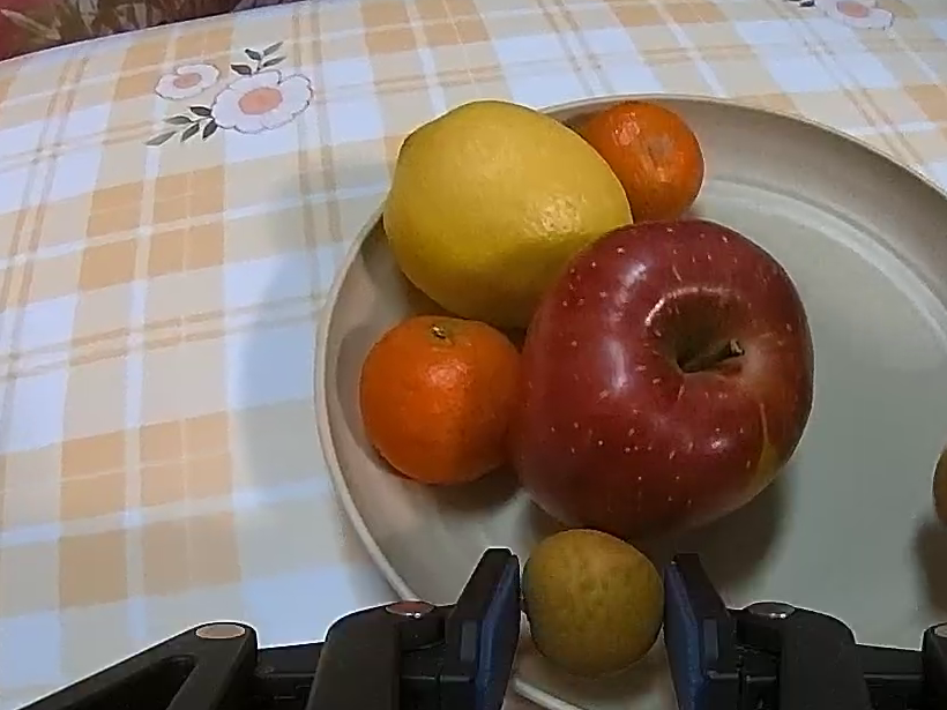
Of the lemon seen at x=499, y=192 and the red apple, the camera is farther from the lemon.
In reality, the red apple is 0.058 m wide.
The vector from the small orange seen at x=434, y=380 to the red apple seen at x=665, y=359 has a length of 0.052 m.
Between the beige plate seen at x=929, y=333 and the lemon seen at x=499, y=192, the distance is 0.135 m.
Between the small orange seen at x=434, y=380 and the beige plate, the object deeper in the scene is the beige plate.
